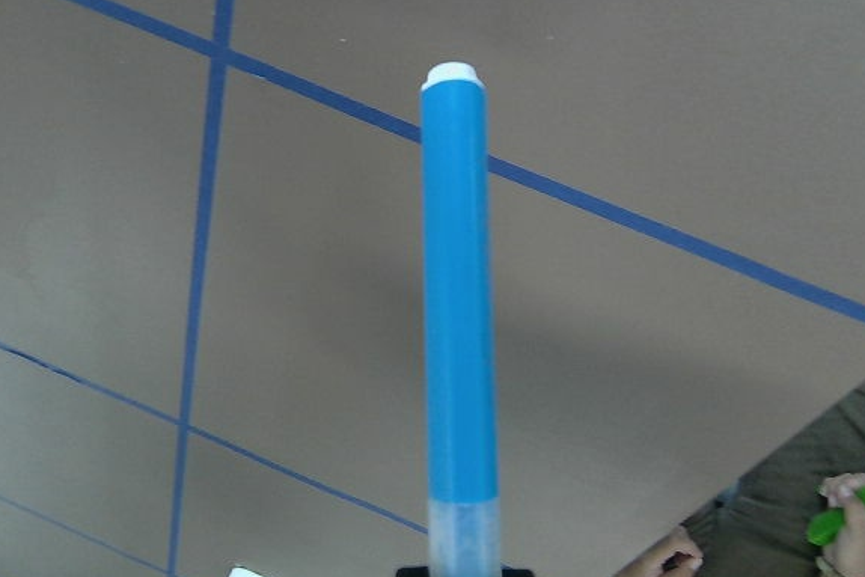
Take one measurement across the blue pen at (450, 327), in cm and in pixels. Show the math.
True size: about 1.4 cm
Edge pixels: (425, 328), (491, 327)
Size in pixels = sqrt((491 - 425)^2 + (328 - 327)^2) = 66 px
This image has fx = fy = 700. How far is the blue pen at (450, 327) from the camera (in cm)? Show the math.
Depth = focal length * true size / size in pixels = 700 * 1.4 / 66 = 14.8 cm
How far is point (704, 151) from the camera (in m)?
0.324
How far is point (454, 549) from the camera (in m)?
0.137
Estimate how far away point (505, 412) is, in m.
0.478
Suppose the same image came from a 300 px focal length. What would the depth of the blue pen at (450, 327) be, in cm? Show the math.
Depth = focal length * true size / size in pixels = 300 * 1.4 / 66 = 6.4 cm
